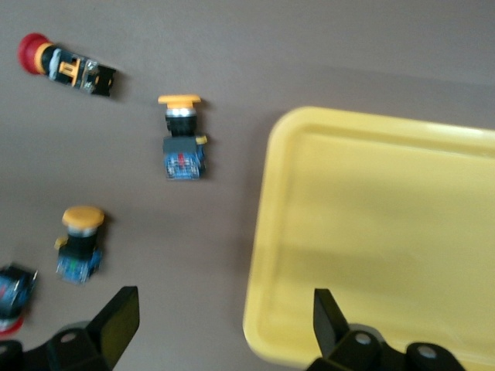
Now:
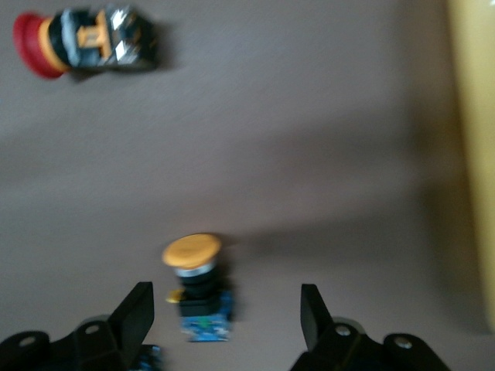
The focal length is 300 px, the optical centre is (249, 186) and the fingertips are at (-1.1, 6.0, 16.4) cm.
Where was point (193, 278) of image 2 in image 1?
[75, 234]
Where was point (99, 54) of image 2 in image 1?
[69, 80]
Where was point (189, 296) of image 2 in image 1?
[70, 243]
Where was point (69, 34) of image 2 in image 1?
[55, 62]
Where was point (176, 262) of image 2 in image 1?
[68, 220]
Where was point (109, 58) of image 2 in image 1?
[74, 85]
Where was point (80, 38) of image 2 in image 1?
[60, 67]
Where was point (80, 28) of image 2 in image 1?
[62, 62]
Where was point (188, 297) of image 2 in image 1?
[69, 243]
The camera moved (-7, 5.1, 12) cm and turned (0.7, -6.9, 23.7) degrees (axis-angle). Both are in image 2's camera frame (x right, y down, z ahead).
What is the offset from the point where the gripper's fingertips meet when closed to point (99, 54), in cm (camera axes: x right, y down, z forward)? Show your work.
In image 1: (69, 80)
Lens distortion: small
Corrected for the turn = (69, 80) rotated by (-0.7, 6.9, -23.7) degrees = (91, 159)
Parallax in y = 159 - 54 = 105 px
Pixels from centre = 159 - 186 = -27 px
Depth = (focal length · move down - pixels from centre · move ahead) / parallax = (300 · 5.1 - (-27) · 12) / 105 = (1530 - (-324)) / 105 = 1854 / 105 = 17.7 cm
Right of the camera ≈ -9.0 cm
Down from the camera ≈ -7.9 cm
Offset = (right, down, depth) - fingertips = (-9.0, -7.9, 17.7) - (-1.1, 6.0, 16.4) = (-7.9, -13.9, 1.3) cm
Between the fingers? no
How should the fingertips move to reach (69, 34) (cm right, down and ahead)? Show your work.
In image 1: (55, 62)
Lens distortion: small
Corrected for the turn = (55, 62) rotated by (-0.7, 6.9, -23.7) degrees = (73, 150)
Parallax in y = 150 - 34 = 116 px
Pixels from centre = 150 - 186 = -36 px
Depth = (focal length · move down - pixels from centre · move ahead) / parallax = (300 · 5.1 - (-36) · 12) / 116 = (1530 - (-432)) / 116 = 1962 / 116 = 16.9 cm
Right of the camera = (x - centre x) · depth / focal length = (69 - 249) · 16.9 / 300 = -10.1 cm
Down from the camera = (y - centre y) · depth / focal length = (34 - 186) · 16.9 / 300 = -8.6 cm
Offset = (right, down, depth) - fingertips = (-10.1, -8.6, 16.9) - (-1.1, 6.0, 16.4) = (-9.0, -14.6, 0.5) cm
Between the fingers? no
